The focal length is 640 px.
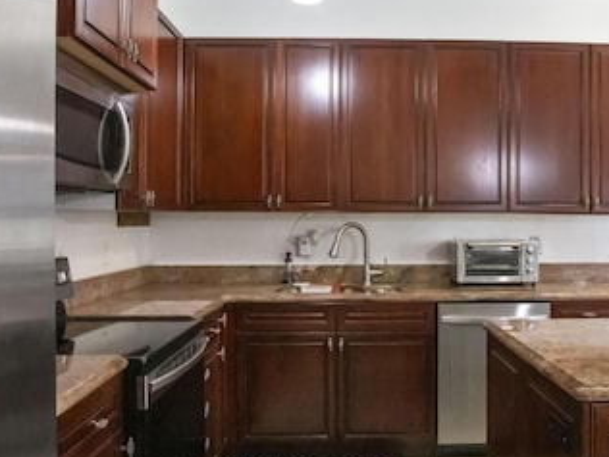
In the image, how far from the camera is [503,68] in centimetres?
368

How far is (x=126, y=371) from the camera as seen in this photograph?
73.8 inches

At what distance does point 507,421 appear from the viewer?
2066mm

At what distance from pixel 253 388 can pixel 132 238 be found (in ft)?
3.78

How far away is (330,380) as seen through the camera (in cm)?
347

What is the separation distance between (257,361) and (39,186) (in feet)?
8.87

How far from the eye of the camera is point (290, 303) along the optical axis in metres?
3.49

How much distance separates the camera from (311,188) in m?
3.77

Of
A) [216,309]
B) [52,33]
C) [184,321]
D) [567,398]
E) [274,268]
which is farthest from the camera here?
[274,268]

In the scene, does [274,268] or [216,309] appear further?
[274,268]

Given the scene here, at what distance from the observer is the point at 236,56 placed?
382 centimetres

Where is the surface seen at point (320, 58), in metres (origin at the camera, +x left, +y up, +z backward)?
(-0.11, 0.99, -3.77)

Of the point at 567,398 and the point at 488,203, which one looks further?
the point at 488,203

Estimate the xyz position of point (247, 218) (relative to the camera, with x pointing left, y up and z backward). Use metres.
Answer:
(0.35, 0.06, -4.20)

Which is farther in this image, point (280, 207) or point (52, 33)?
point (280, 207)

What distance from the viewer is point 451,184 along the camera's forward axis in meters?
3.70

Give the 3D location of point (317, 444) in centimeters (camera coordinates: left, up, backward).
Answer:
(-8, -117, -349)

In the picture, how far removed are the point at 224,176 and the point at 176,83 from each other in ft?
1.92

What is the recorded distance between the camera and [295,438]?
349 centimetres

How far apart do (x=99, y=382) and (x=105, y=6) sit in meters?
1.38

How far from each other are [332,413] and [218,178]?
1484 mm

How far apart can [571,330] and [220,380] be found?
1.86m

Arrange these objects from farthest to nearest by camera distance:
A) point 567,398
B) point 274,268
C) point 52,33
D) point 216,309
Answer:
1. point 274,268
2. point 216,309
3. point 567,398
4. point 52,33
